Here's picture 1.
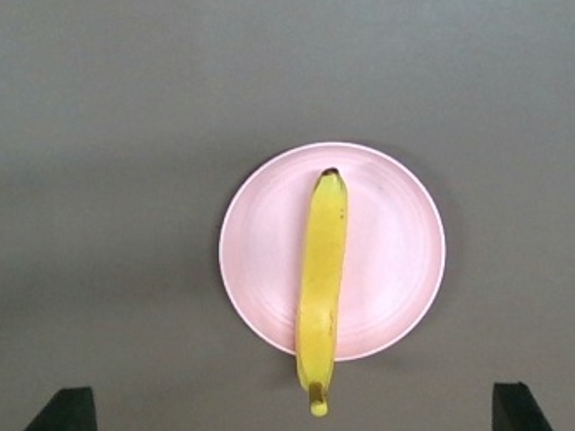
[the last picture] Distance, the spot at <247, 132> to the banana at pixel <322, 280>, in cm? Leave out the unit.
14.5
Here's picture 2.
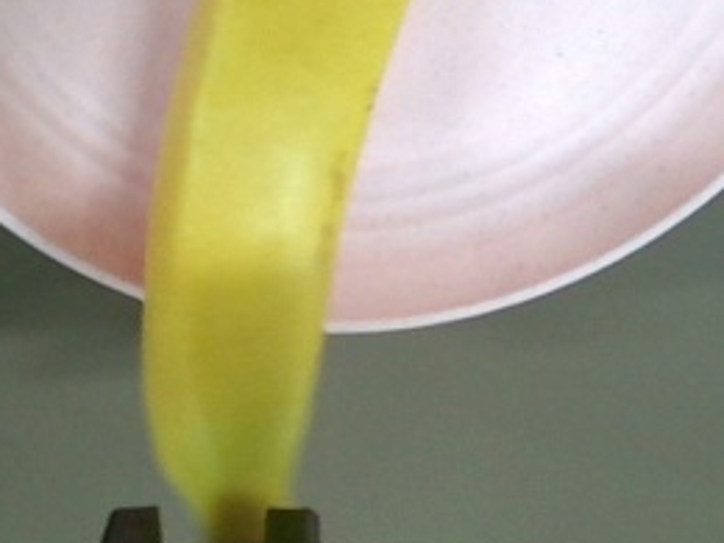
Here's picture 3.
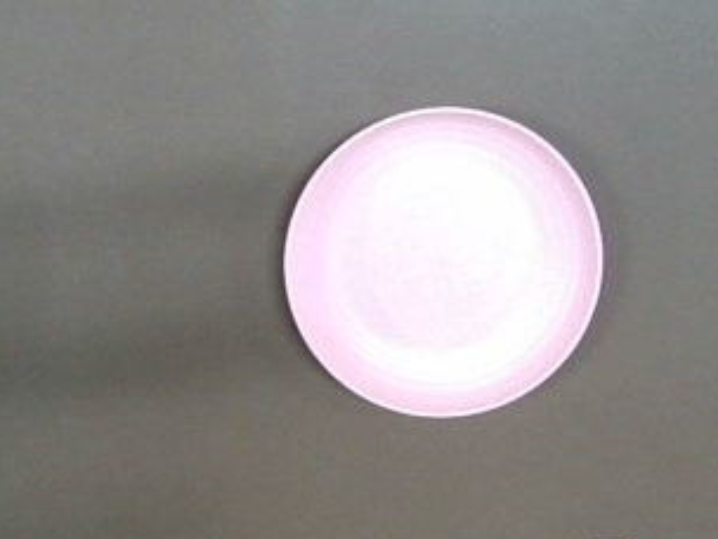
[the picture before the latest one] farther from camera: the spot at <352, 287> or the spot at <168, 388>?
spot at <352, 287>
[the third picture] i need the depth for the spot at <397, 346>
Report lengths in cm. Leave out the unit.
59.4
